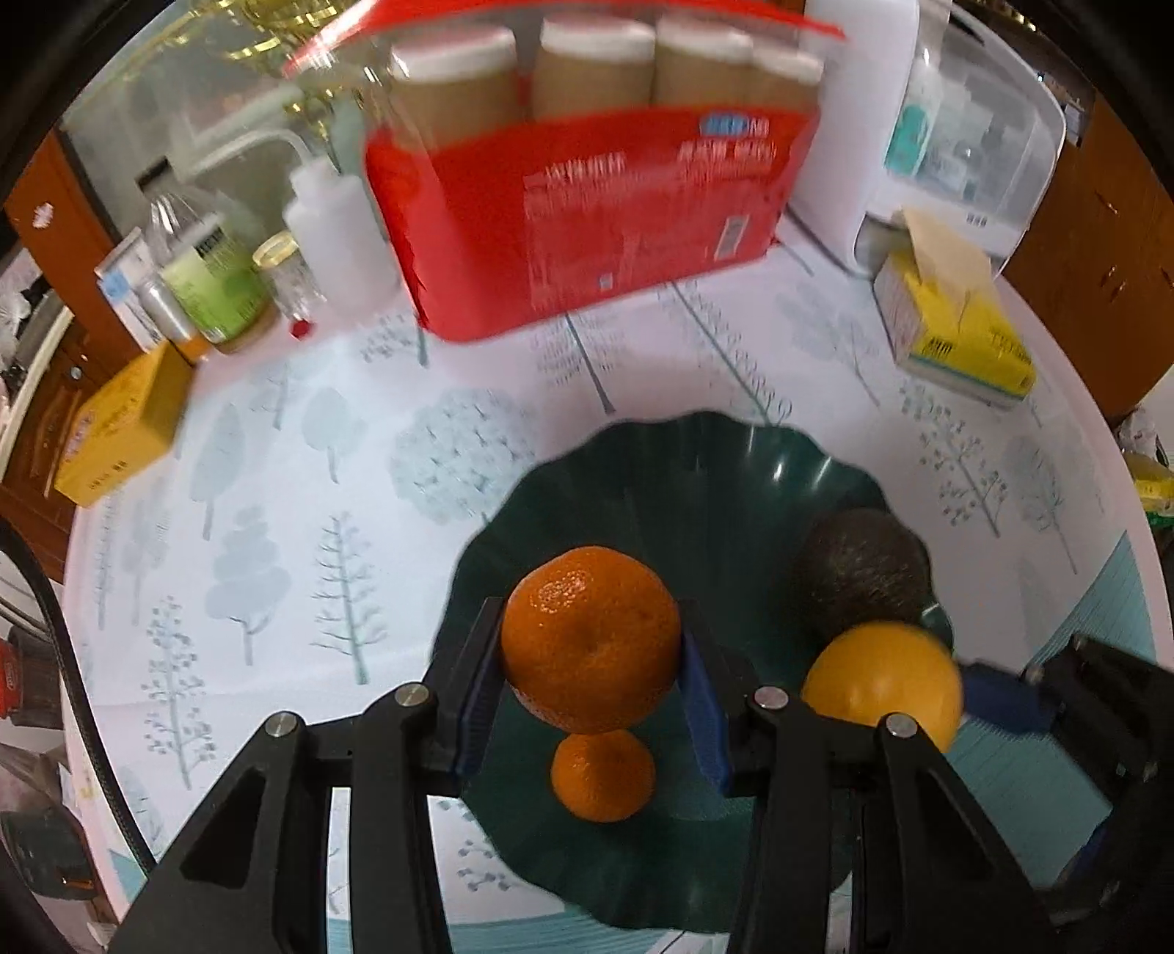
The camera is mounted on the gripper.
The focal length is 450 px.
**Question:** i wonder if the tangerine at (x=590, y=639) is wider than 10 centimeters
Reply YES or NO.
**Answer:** NO.

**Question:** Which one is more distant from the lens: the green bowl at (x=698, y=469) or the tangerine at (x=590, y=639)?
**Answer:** green bowl

